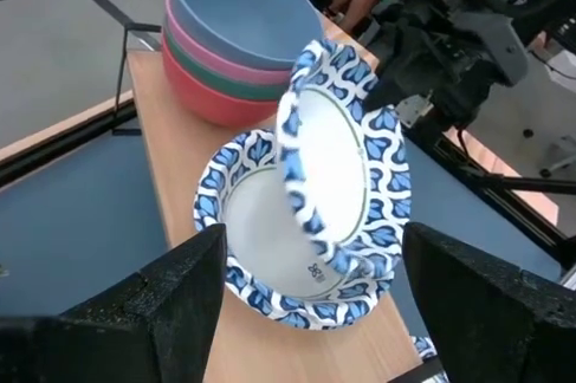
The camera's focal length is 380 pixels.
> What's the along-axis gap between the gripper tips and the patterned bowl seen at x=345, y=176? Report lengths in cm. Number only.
23.1
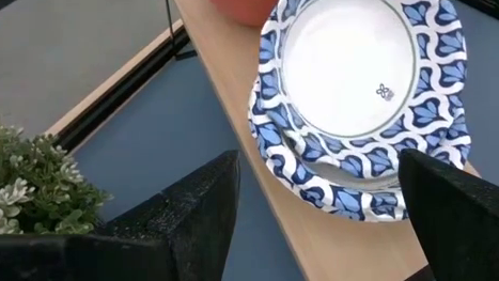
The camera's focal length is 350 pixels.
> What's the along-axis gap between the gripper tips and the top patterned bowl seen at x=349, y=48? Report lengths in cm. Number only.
19.9
